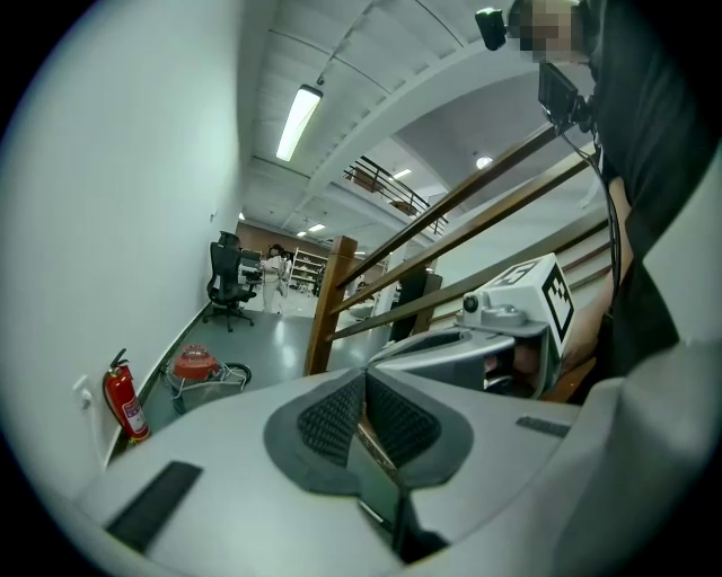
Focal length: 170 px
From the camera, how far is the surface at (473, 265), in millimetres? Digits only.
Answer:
1892
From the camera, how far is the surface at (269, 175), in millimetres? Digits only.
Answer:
2498
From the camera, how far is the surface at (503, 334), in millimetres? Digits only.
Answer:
102
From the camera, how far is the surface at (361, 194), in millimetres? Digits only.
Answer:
3242
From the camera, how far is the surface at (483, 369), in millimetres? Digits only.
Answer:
91
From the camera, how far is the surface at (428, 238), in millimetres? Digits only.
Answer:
4516
